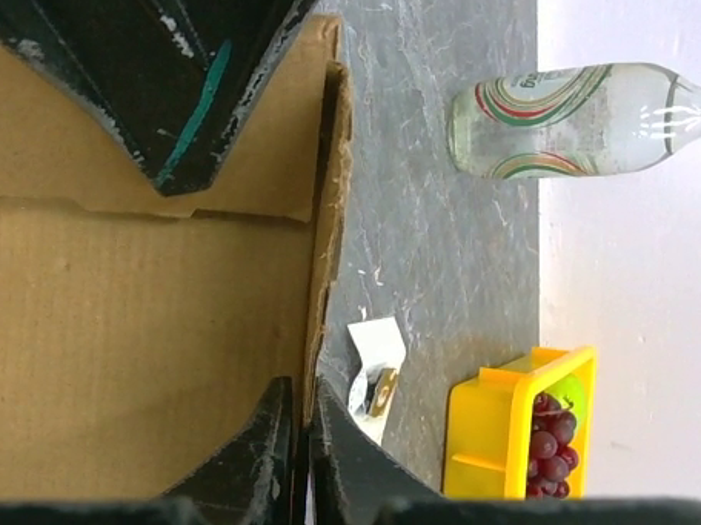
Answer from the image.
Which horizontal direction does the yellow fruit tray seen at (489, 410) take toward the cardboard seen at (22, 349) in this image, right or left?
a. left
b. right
a.
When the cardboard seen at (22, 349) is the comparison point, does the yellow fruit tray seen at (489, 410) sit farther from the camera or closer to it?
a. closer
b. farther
b.
